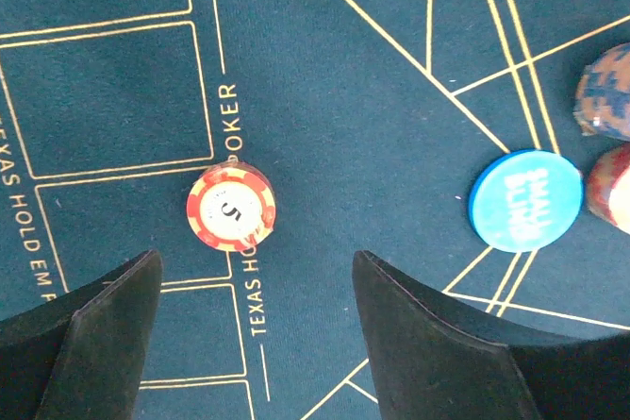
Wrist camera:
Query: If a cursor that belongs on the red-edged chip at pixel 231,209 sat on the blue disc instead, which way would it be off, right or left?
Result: right
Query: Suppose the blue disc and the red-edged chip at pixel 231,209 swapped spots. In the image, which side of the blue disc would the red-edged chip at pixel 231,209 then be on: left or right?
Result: right
